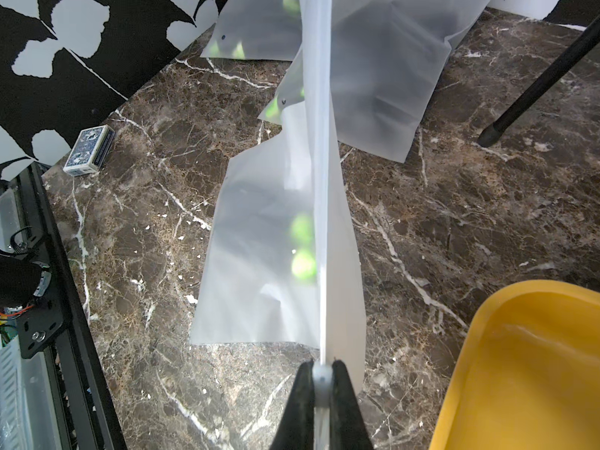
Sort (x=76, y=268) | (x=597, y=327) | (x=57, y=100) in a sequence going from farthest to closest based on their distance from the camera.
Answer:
(x=57, y=100) > (x=76, y=268) > (x=597, y=327)

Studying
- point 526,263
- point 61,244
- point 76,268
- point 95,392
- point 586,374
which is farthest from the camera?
point 61,244

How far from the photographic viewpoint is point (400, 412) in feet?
0.696

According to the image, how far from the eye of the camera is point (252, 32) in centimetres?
43.8

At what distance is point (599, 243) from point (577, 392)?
12.6 cm

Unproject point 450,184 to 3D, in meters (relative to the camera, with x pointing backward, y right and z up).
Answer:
(-0.276, 0.171, 0.043)

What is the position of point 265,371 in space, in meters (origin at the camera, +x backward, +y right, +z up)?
(-0.262, -0.035, -0.142)

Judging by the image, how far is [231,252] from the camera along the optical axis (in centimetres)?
32.4

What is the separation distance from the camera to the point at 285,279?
0.951 ft

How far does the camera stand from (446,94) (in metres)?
0.323

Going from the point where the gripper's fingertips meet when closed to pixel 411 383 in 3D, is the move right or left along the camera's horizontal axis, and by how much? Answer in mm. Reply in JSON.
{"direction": "right", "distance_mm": 94}

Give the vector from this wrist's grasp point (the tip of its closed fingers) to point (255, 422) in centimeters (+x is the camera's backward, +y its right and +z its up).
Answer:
(-15.3, -5.1, -12.8)

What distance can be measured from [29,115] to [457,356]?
2.608ft

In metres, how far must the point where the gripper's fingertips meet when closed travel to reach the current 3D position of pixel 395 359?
0.171

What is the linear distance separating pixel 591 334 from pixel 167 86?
687 mm

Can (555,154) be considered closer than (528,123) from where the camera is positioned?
Yes

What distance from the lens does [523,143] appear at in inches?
10.55

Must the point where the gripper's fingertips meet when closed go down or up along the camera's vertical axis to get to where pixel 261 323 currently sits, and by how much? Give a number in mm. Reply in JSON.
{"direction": "down", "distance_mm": 50}

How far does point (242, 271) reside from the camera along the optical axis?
0.311 metres

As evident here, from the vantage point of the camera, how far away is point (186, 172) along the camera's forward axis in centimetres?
41.7

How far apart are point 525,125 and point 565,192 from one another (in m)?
0.087

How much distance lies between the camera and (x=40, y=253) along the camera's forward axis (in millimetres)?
435

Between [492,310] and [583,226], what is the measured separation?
0.160 metres

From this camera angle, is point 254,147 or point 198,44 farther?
point 198,44

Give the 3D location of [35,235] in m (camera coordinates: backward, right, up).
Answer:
(-0.451, -0.437, -0.016)

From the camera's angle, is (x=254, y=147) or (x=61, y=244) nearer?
(x=254, y=147)

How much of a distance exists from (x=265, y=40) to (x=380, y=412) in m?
0.507
